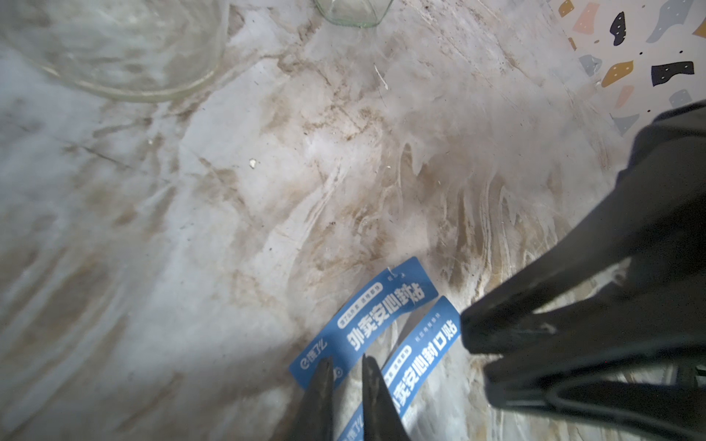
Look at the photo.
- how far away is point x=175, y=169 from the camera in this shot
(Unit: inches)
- 3.7 in.
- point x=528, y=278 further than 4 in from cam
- No.
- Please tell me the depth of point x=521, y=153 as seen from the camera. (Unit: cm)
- 22.7 cm.
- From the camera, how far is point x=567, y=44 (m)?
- 0.417 m.
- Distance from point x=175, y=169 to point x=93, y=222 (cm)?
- 2.9 cm.
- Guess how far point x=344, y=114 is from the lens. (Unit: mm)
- 141 mm.
